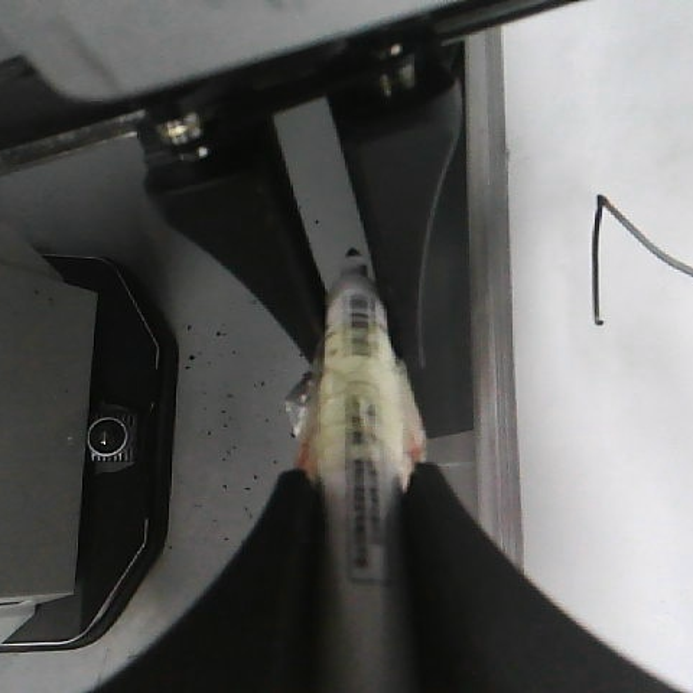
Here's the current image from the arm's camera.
Along the tool axis, the marker seen at (360,390) sits beyond the tool tip by 2 centimeters.
